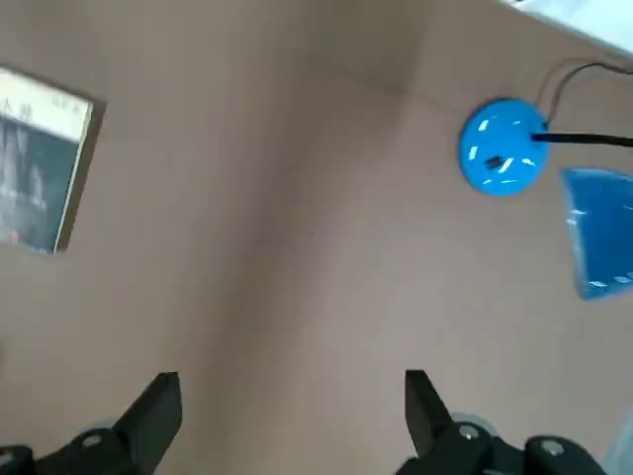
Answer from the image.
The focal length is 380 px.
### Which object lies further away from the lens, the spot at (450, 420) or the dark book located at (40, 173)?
the dark book located at (40, 173)

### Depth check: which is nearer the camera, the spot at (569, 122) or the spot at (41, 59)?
the spot at (41, 59)

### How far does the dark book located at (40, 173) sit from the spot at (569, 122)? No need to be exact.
around 29 in

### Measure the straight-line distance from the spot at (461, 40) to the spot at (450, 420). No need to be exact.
around 22 in

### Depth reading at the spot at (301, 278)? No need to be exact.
around 23 in

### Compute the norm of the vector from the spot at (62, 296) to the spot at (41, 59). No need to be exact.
around 12 in

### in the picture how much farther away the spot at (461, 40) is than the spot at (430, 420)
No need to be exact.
around 17 in

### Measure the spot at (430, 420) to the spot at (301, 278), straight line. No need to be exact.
around 19 in

